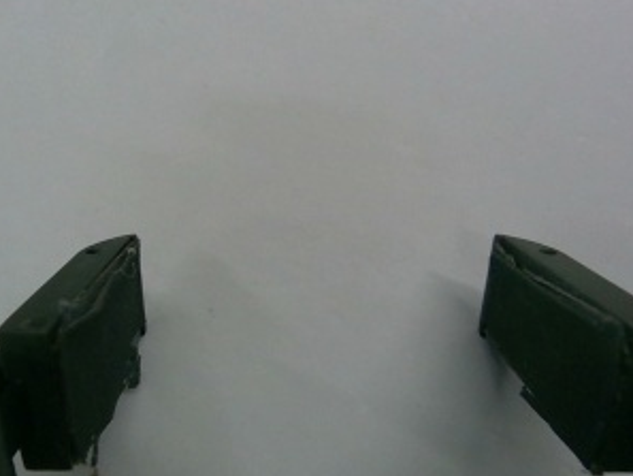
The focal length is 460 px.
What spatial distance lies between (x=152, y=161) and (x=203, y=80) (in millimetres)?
35

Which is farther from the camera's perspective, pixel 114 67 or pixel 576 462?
pixel 114 67

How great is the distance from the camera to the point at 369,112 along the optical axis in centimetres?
14.1

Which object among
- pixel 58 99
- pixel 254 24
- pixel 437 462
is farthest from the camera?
pixel 254 24

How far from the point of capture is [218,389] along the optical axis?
9.7cm

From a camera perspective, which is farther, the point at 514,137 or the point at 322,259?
the point at 514,137

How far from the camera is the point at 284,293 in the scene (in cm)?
10.9

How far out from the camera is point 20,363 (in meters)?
0.06

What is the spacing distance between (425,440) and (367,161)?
0.07 meters

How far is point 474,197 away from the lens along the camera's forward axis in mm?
128

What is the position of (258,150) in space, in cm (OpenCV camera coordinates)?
(-1.7, -2.5, 13.0)

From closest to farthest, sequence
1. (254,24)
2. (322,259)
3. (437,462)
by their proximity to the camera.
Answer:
(437,462) → (322,259) → (254,24)

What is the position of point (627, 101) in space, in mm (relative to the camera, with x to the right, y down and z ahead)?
(95, -42, 151)

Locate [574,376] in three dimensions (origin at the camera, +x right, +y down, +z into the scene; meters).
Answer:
(0.037, 0.020, 0.071)

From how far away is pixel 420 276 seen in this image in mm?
114

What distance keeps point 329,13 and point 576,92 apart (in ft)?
0.28

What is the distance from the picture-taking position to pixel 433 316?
0.359ft

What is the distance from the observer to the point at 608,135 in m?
0.14

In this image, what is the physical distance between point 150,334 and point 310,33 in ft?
0.37

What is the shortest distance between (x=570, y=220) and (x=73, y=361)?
120 millimetres

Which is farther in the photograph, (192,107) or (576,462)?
(192,107)

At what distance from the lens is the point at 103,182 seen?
121 millimetres

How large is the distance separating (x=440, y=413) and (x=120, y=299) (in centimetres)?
6.8
